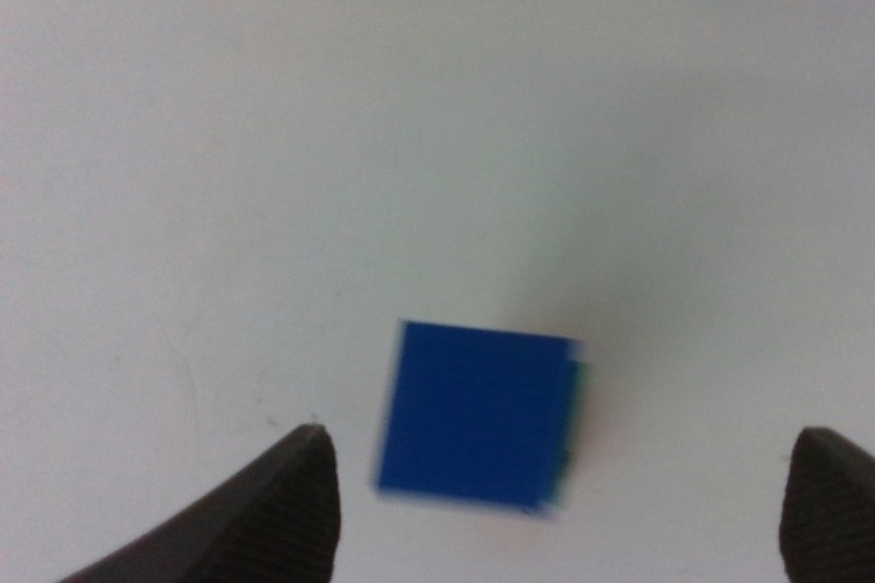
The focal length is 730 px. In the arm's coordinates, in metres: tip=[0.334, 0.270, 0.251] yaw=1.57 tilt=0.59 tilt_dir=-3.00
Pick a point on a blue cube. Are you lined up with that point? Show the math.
Blue cube: pixel (478, 412)
Where the gripper would land: (579, 469)
Error right in the picture ≈ -0.028 m
Error up in the picture ≈ 0.017 m
Picture right, in the arm's axes = (cos(yaw), sin(yaw)) = (cos(1.57), sin(1.57)) = (0.001, 1.000)
Picture up, in the arm's axes = (-sin(yaw), cos(yaw)) = (-1.000, 0.001)
Move = error right × picture right + error up × picture up = -0.028 × (0.001, 1.000) + 0.017 × (-1.000, 0.001) = (-0.017, -0.028) m
New position = tip + move = (0.334, 0.270) + (-0.017, -0.028) = (0.317, 0.242) m
Length of the move = √((-0.017)² + (-0.028)²) = 0.033 m
Lined up (within 0.02 m)? 0.033 ≥ 0.02, so no
